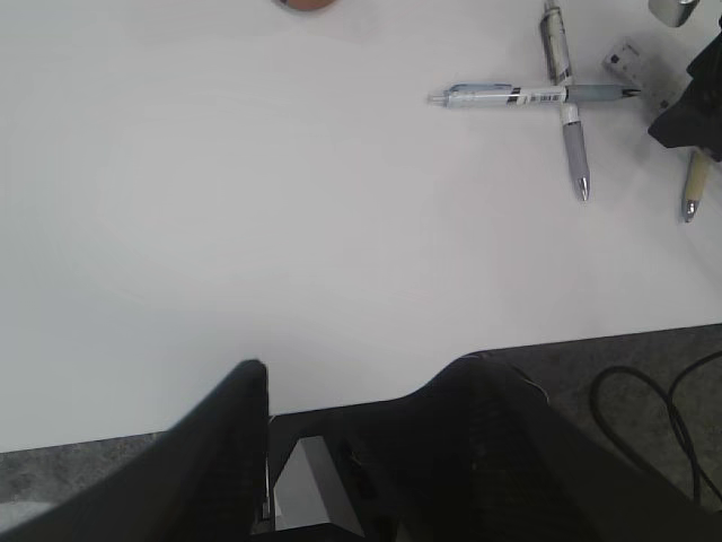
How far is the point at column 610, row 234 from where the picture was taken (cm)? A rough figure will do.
40 cm
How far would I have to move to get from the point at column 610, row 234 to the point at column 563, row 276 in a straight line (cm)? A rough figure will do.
5 cm
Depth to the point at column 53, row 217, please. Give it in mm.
318 mm
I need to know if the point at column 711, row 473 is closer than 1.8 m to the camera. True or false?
true
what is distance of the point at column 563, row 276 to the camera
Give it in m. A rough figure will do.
0.39 m
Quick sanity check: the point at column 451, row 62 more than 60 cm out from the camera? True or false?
false
